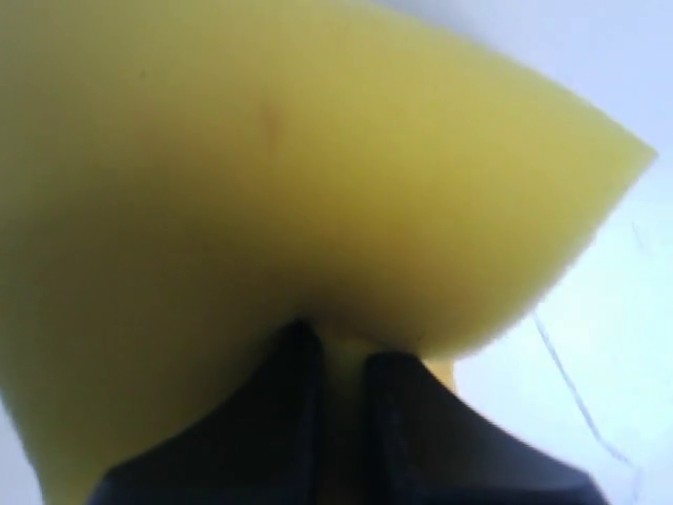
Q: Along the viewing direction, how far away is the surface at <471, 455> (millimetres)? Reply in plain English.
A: Maybe 62 mm.
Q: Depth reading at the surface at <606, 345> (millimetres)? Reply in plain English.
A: The camera is 139 mm from the surface at <606, 345>.
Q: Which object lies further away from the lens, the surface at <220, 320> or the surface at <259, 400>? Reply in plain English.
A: the surface at <220, 320>
